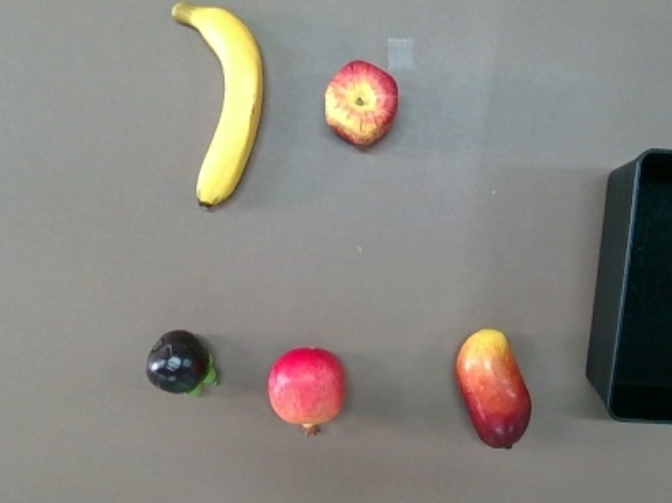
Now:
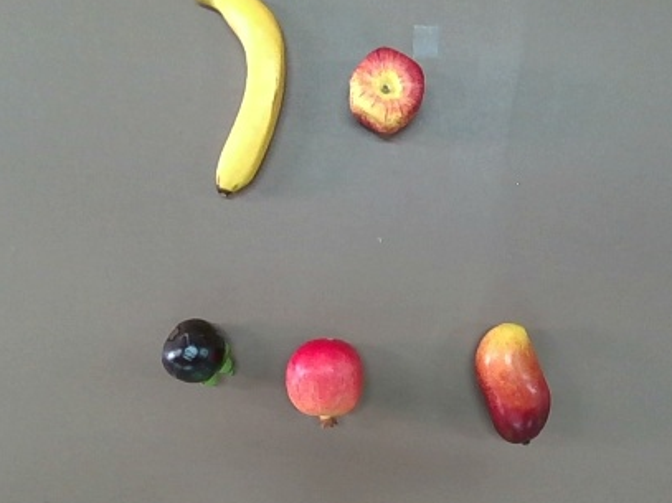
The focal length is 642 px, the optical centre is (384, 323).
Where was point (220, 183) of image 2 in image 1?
[201, 197]
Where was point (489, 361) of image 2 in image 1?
[469, 367]
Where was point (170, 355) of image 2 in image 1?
[154, 366]
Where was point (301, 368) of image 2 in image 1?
[283, 377]
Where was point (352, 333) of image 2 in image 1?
[334, 342]
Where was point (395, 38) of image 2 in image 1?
[370, 52]
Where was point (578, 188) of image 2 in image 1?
[554, 195]
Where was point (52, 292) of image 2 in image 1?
[38, 306]
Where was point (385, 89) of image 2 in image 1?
[359, 101]
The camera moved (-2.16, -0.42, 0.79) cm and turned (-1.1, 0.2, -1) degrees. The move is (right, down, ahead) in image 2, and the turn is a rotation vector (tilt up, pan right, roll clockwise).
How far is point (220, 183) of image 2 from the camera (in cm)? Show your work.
Same point in image 1: (201, 197)
Lens distortion: small
Without the rotation = (201, 197) rotated by (1.1, -0.2, 1) degrees = (200, 181)
Disparity in x = 200 − 220 = -20 px
Pixels from centre = 200 − 384 = -184 px
Depth = (focal length × move right − pixels from centre × move ahead) ÷ disparity = (642 × (-2.16) − (-184) × 0.79) ÷ (-20) = (-1386.72 − (-145.36)) ÷ (-20) = -1241.36 ÷ (-20) = 62.1 cm
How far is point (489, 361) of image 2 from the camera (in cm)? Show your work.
Same point in image 1: (469, 367)
Lens distortion: small
Without the rotation = (469, 367) rotated by (1.1, -0.2, 1) degrees = (466, 356)
Disparity in x = 466 − 489 = -23 px
Pixels from centre = 466 − 384 = 82 px
Depth = (focal length × move right − pixels from centre × move ahead) ÷ disparity = (642 × (-2.16) − 82 × 0.79) ÷ (-23) = (-1386.72 − 64.78) ÷ (-23) = -1451.5 ÷ (-23) = 63.1 cm
